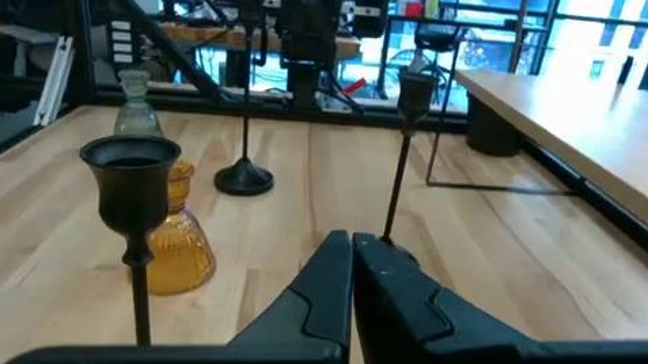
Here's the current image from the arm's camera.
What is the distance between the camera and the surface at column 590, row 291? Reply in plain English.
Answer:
The surface at column 590, row 291 appears at a camera distance of 38.7 cm.
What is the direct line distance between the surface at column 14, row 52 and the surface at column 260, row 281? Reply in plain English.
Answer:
Measured point to point, the surface at column 14, row 52 and the surface at column 260, row 281 are 61.7 cm apart.
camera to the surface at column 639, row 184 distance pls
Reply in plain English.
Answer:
The surface at column 639, row 184 is at a depth of 23.0 cm.
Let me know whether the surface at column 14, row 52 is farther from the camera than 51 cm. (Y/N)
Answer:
Y
